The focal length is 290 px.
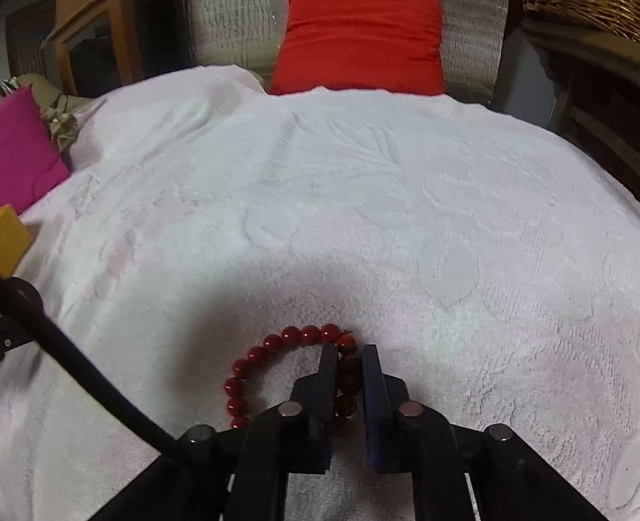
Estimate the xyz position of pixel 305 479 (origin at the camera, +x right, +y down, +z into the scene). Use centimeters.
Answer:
(-0.8, 8.7, 9.4)

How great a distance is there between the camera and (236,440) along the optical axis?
7.0 cm

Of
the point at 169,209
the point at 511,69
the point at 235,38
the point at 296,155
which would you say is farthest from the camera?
the point at 235,38

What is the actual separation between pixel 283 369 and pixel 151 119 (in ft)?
1.68

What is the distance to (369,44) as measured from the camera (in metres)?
0.54

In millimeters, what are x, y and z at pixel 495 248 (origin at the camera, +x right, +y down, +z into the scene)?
(120, -10, 175)

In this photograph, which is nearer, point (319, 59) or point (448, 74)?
point (319, 59)

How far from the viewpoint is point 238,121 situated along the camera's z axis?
387 mm

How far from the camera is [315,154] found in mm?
269

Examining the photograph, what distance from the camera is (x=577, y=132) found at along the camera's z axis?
23.04 inches

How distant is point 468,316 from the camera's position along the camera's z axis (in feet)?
0.47

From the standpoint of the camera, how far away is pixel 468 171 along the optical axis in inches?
9.63

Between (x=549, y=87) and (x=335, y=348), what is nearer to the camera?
(x=335, y=348)

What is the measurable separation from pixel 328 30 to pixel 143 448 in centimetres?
80.3

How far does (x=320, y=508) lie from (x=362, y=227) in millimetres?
161

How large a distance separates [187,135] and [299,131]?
0.592 ft

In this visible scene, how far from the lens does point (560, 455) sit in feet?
0.27

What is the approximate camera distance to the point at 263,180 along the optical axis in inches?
9.34

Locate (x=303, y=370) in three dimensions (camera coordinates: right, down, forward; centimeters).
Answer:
(-0.8, 5.0, 12.8)

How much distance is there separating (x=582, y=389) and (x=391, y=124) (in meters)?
0.34

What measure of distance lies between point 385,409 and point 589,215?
0.982 ft

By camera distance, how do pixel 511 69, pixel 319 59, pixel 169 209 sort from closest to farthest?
pixel 169 209 → pixel 319 59 → pixel 511 69

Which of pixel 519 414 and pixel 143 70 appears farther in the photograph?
pixel 143 70
